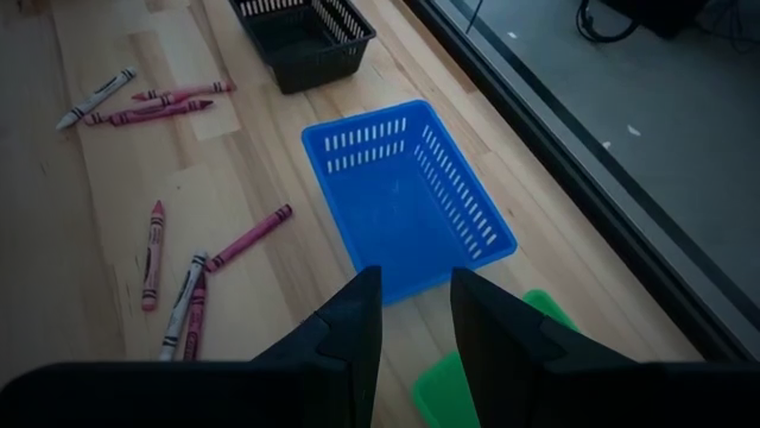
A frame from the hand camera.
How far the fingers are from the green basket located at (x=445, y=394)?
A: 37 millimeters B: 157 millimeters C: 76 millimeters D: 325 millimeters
B
